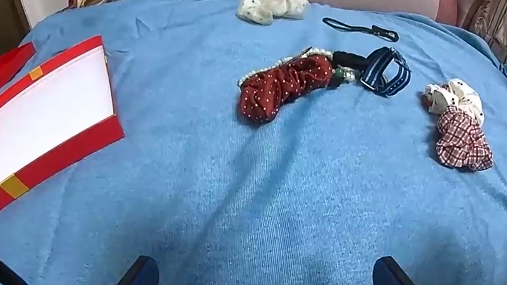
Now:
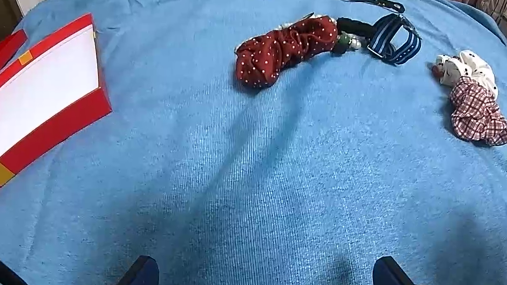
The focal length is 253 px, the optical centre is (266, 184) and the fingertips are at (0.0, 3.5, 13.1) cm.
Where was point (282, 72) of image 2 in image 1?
[281, 108]
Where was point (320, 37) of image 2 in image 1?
[316, 75]
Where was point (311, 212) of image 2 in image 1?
[304, 235]
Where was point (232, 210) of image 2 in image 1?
[236, 232]
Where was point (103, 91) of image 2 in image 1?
[117, 118]
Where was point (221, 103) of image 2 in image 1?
[226, 135]
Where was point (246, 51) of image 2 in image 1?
[249, 87]
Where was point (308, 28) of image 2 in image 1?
[306, 66]
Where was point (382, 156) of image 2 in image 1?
[368, 185]
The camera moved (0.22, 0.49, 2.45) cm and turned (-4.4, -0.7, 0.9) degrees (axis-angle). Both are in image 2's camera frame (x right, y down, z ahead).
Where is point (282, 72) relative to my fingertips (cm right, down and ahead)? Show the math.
Match in image 1: (281, 108)
Lens distortion: too large to triangulate
Estimated depth ≈ 19.8 cm
Right of the camera ≈ 1.3 cm
Down from the camera ≈ -9.4 cm
From the fingertips = (right, down, depth) - fingertips = (1.3, -9.4, 19.8) - (0.0, 3.5, 13.1) = (1.3, -12.9, 6.7) cm
If I closed now, would that point be between the fingertips? no
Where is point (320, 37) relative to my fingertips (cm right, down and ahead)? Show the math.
Match in image 1: (316, 75)
Lens distortion: too large to triangulate
Estimated depth ≈ 18.0 cm
Right of the camera ≈ 4.5 cm
Down from the camera ≈ -12.1 cm
From the fingertips = (right, down, depth) - fingertips = (4.5, -12.1, 18.0) - (0.0, 3.5, 13.1) = (4.5, -15.6, 4.9) cm
If I closed now, would that point be between the fingertips? no
